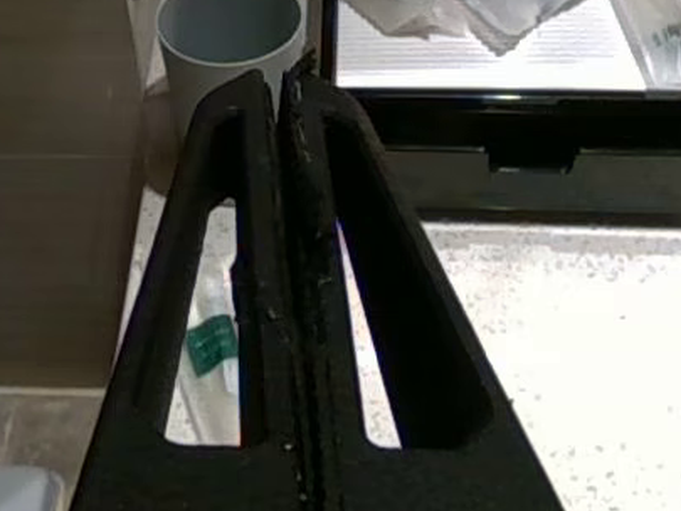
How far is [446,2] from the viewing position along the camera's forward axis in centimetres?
60.1

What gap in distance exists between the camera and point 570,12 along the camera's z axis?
0.614 metres

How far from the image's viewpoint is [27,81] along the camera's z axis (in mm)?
585

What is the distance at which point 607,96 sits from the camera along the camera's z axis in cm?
56.8

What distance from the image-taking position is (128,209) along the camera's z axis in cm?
66.6

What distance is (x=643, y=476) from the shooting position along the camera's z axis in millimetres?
508
